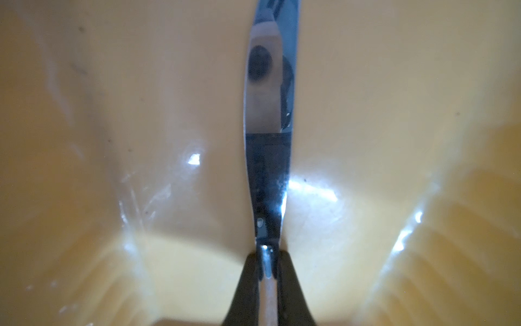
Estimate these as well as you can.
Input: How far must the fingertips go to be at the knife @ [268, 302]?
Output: 0.027m
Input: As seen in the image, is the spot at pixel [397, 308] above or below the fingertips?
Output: below
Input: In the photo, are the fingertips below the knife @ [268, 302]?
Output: no
